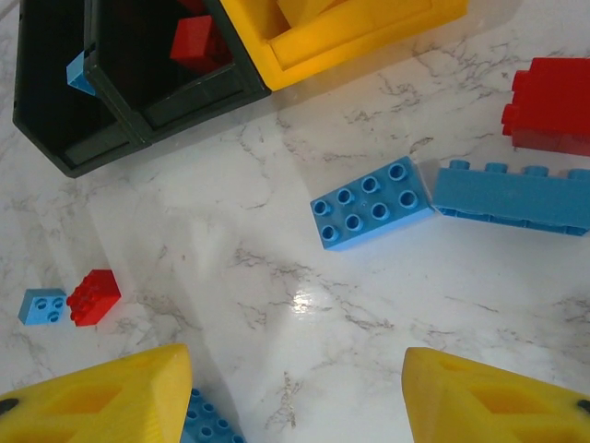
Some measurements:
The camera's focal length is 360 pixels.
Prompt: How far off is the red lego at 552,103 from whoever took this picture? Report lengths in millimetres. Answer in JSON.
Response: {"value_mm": 153}

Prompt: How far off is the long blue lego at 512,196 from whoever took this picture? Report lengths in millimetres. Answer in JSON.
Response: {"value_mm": 156}

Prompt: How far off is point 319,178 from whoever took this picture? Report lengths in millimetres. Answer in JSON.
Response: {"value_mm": 243}

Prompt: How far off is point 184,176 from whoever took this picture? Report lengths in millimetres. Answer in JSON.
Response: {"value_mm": 312}

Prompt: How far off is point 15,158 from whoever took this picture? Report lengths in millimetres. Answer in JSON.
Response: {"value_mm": 494}

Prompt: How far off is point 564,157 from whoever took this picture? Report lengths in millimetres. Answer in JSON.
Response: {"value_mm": 174}

